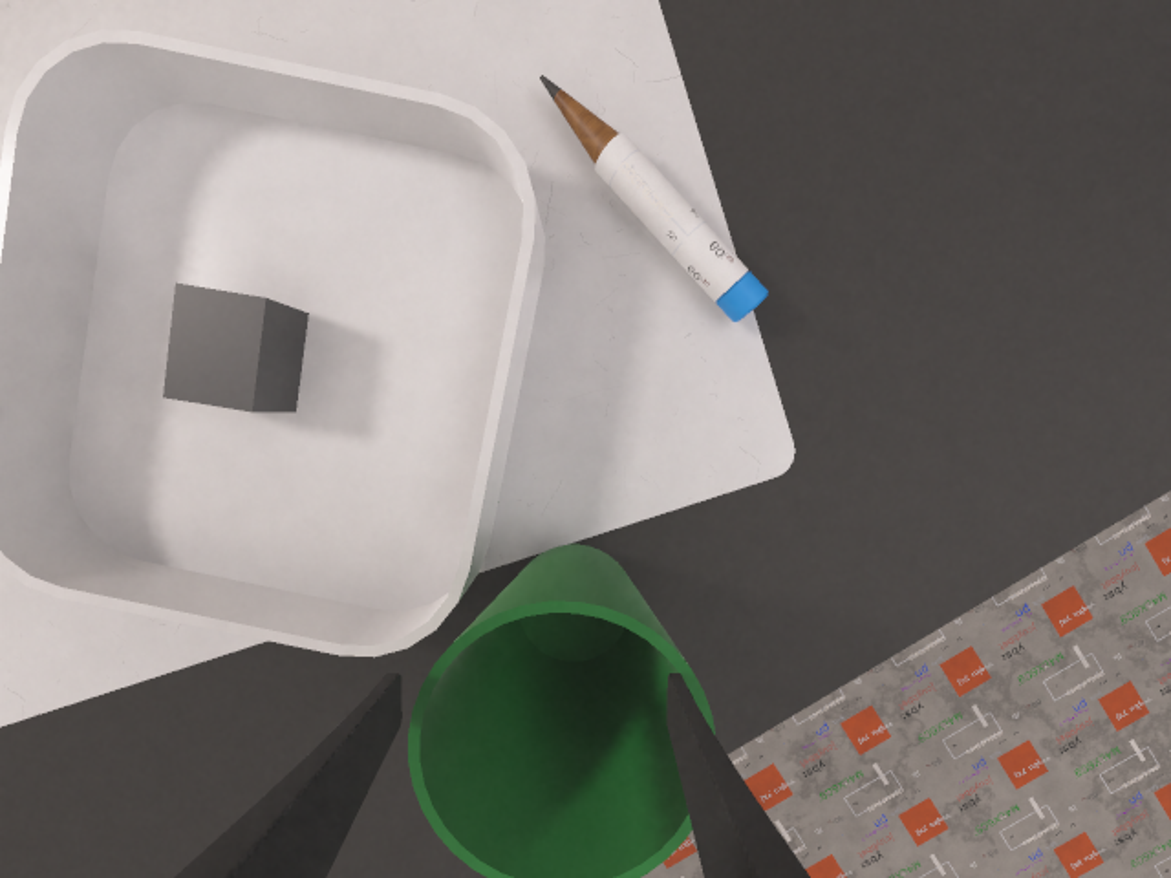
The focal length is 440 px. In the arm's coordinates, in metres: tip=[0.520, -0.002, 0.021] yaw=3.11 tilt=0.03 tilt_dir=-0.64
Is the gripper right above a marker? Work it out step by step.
Marker: at (663, 209)
Where the gripper would land: (558, 574)
Offset right in the picture ≈ 0.039 m
Offset up in the picture ≈ 0.150 m
Picture right, in the arm's axes = (cos(yaw), sin(yaw)) = (cos(3.11), sin(3.11)) = (-1.000, 0.032)
Picture up, in the arm's axes = (-sin(yaw), cos(yaw)) = (-0.032, -1.000)
Move = offset right × picture right + offset up × picture up = 0.039 × (-1.000, 0.032) + 0.150 × (-0.032, -1.000) = (-0.044, -0.149) m
Target = tip + move = (0.520, -0.002) + (-0.044, -0.149) = (0.476, -0.151) m
Distance to move = √((-0.044)² + (-0.149)²) = 0.155 m
Lined up (within 0.02 m)? 0.155 ≥ 0.02, so no
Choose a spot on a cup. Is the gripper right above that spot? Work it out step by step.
Cup: at (555, 728)
Where the gripper would land: (558, 574)
Offset right in the picture ≈ 0.001 m
Offset up in the picture ≈ -0.044 m
Picture right, in the arm's axes = (cos(yaw), sin(yaw)) = (cos(3.11), sin(3.11)) = (-1.000, 0.032)
Picture up, in the arm's axes = (-sin(yaw), cos(yaw)) = (-0.032, -1.000)
Move = offset right × picture right + offset up × picture up = 0.001 × (-1.000, 0.032) + (-0.044) × (-0.032, -1.000) = (0.000, 0.044) m
Target = tip + move = (0.520, -0.002) + (0.000, 0.044) = (0.520, 0.042) m
Distance to move = √(0.000² + 0.044²) = 0.044 m
Lined up (within 0.02 m)? 0.044 ≥ 0.02, so no
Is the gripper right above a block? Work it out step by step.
Block: at (235, 350)
Where the gripper would land: (558, 574)
Offset right in the picture ≈ -0.121 m
Offset up in the picture ≈ 0.092 m
Picture right, in the arm's axes = (cos(yaw), sin(yaw)) = (cos(3.11), sin(3.11)) = (-1.000, 0.032)
Picture up, in the arm's axes = (-sin(yaw), cos(yaw)) = (-0.032, -1.000)
Move = offset right × picture right + offset up × picture up = -0.121 × (-1.000, 0.032) + 0.092 × (-0.032, -1.000) = (0.118, -0.096) m
Target = tip + move = (0.520, -0.002) + (0.118, -0.096) = (0.638, -0.098) m
Distance to move = √(0.118² + (-0.096)²) = 0.152 m
Lined up (within 0.02 m)? 0.152 ≥ 0.02, so no
